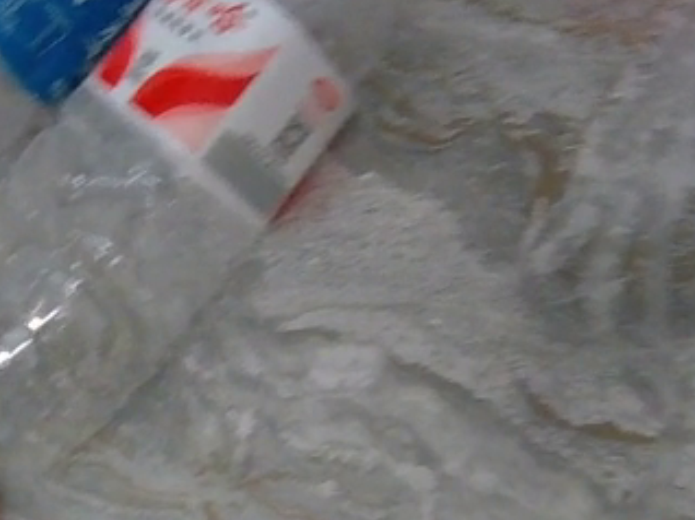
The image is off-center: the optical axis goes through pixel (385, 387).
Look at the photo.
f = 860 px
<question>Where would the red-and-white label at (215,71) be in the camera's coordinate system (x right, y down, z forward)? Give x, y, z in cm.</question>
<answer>(-4.6, -8.6, 23.2)</answer>
